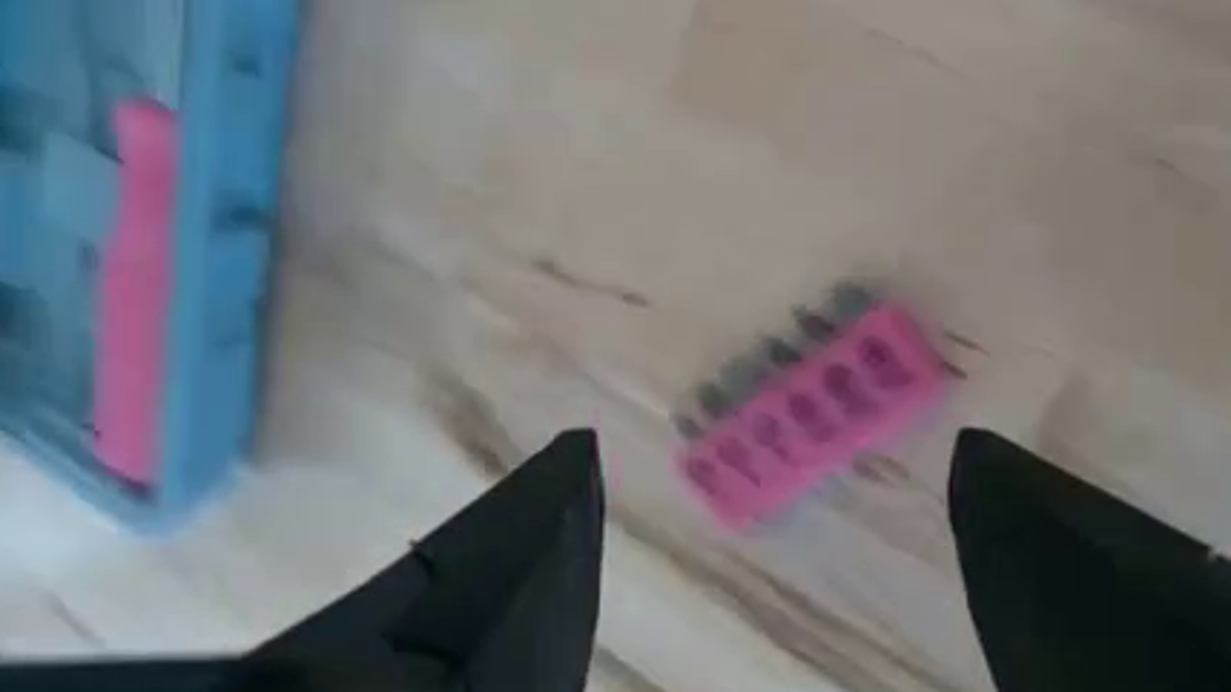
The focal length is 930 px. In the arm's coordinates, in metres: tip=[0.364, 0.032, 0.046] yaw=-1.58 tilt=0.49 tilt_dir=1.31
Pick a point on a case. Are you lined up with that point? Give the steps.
Case: at (228, 153)
Spot straight below the gripper: (919, 379)
Error right in the picture ≈ -0.145 m
Error up in the picture ≈ 0.033 m
Picture right, in the arm's axes = (cos(yaw), sin(yaw)) = (cos(-1.58), sin(-1.58)) = (-0.009, -1.000)
Picture up, in the arm's axes = (-sin(yaw), cos(yaw)) = (1.000, -0.009)
Move = error right × picture right + error up × picture up = -0.145 × (-0.009, -1.000) + 0.033 × (1.000, -0.009) = (0.034, 0.145) m
Target = tip + move = (0.364, 0.032) + (0.034, 0.145) = (0.398, 0.177) m
Length of the move = √(0.034² + 0.145²) = 0.149 m
Lined up (within 0.02 m)? 0.149 ≥ 0.02, so no
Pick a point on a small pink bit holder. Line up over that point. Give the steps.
Small pink bit holder: at (807, 409)
Spot straight below the gripper: (919, 379)
Error right in the picture ≈ -0.019 m
Error up in the picture ≈ -0.008 m
Picture right, in the arm's axes = (cos(yaw), sin(yaw)) = (cos(-1.58), sin(-1.58)) = (-0.009, -1.000)
Picture up, in the arm's axes = (-sin(yaw), cos(yaw)) = (1.000, -0.009)
Move = error right × picture right + error up × picture up = -0.019 × (-0.009, -1.000) + (-0.008) × (1.000, -0.009) = (-0.008, 0.019) m
Target = tip + move = (0.364, 0.032) + (-0.008, 0.019) = (0.356, 0.051) m
Length of the move = √((-0.008)² + 0.019²) = 0.021 m
Lined up before the move (within 0.02 m)? 0.021 ≥ 0.02, so no
